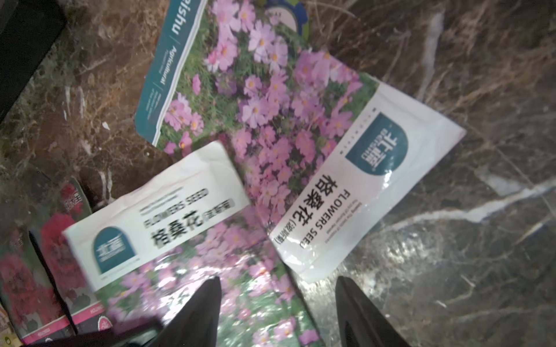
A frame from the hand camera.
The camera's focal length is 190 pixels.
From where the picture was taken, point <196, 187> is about 13.3 centimeters away.
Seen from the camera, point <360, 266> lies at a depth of 11.8 centimeters.
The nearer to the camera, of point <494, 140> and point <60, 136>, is point <494, 140>.
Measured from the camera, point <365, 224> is 11.4 centimeters away.
